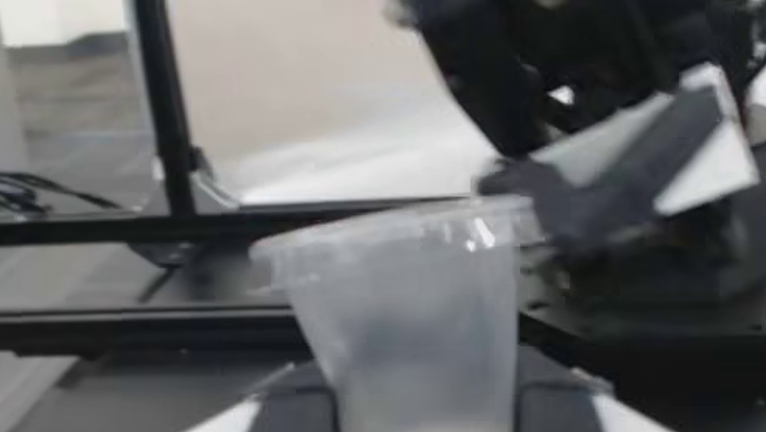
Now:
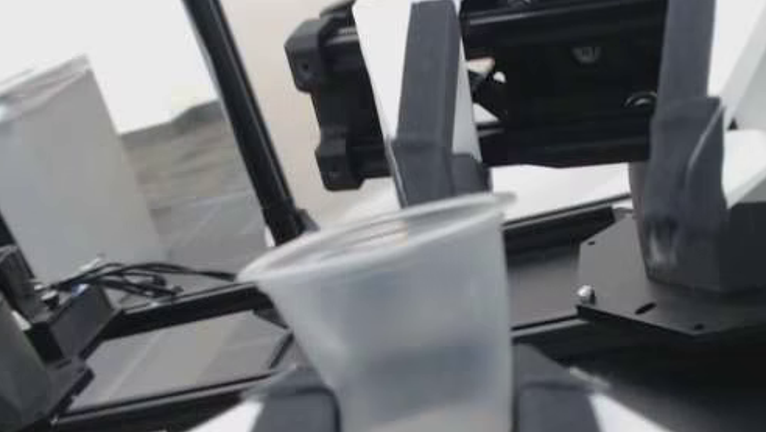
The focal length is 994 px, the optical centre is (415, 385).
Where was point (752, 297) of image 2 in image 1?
[641, 311]
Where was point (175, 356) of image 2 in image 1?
[35, 276]
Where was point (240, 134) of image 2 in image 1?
[145, 55]
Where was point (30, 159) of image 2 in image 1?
out of view
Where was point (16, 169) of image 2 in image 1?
out of view
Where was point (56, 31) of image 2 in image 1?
out of view
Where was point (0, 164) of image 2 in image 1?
out of view
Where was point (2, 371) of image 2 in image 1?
out of view
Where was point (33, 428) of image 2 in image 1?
out of view
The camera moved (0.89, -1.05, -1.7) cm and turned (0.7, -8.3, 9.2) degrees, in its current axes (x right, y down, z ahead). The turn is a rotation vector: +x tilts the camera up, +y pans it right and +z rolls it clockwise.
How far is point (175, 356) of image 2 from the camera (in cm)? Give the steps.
In image 1: (35, 276)
Lens distortion: small
Without the rotation = (35, 276) rotated by (-0.7, 8.3, -9.2) degrees = (181, 341)
Disparity in y = 341 - 356 = -15 px
Pixels from centre = 341 - 385 = -44 px
Depth = (focal length * move down - pixels from centre * move ahead) / disparity = (994 * (-1.05) - (-44) * (-1.7)) / (-15) = (-1043.7 - 74.8) / (-15) = -1118.5 / (-15) = 74.6 cm
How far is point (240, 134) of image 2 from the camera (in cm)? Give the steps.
In image 1: (145, 55)
Lens distortion: small
Without the rotation = (145, 55) rotated by (-0.7, 8.3, -9.2) degrees = (249, 113)
Disparity in y = 113 - 134 = -21 px
Pixels from centre = 113 - 385 = -272 px
Depth = (focal length * move down - pixels from centre * move ahead) / disparity = (994 * (-1.05) - (-272) * (-1.7)) / (-21) = (-1043.7 - 462.4) / (-21) = -1506.1 / (-21) = 71.7 cm
